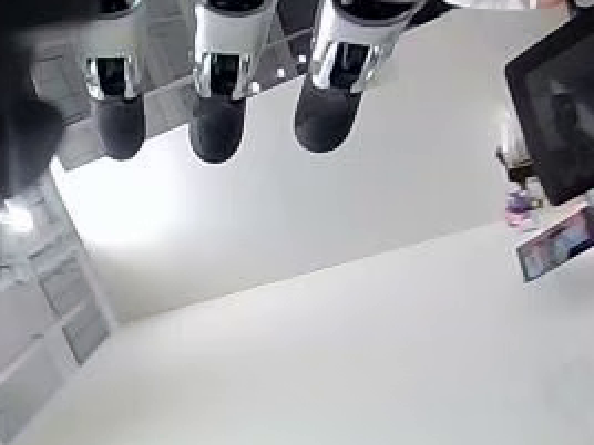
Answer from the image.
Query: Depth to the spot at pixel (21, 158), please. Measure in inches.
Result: 2.5
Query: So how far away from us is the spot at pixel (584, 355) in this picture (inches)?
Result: 57.2
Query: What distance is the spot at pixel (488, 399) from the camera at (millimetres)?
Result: 1411
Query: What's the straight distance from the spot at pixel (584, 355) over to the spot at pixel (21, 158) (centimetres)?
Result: 152.0
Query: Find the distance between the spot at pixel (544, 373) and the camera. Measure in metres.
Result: 1.443
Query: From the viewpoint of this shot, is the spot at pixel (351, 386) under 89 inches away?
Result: yes
